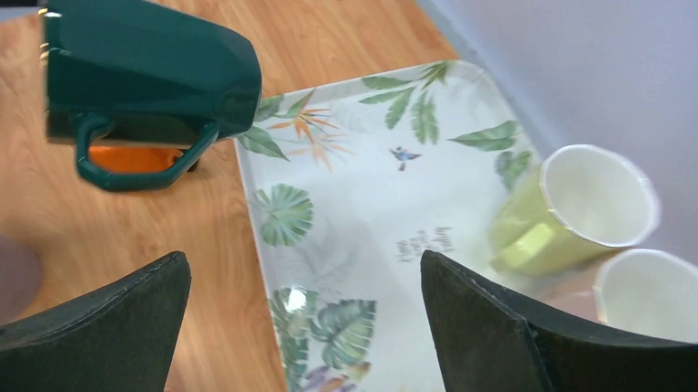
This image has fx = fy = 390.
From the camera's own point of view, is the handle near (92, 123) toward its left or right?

left

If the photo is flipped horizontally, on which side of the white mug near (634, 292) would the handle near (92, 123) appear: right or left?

right

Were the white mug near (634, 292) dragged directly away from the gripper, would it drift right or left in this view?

right

